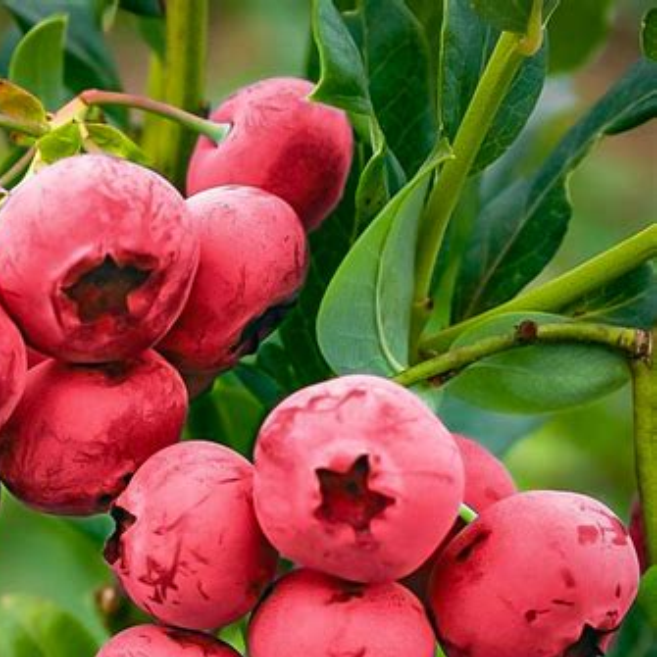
**I want the one farther from the camera, the spot at pixel <67, 642> or the spot at pixel <304, 452>.**
spot at pixel <67, 642>

**Can you tell how far the pink blueberry @ <355, 479> is from the camera? (in cm) Digits only.**
18.6

**Has the spot at pixel <48, 467> got more than 27 centimeters of space between it and the camera?**
No

**30 centimeters — is the spot at pixel <91, 259> closer than that to the camera?**
Yes

**how far away is the spot at pixel <48, 467> from the pink blueberry @ <355, 479>
(in cm) Digits only.**
2.6

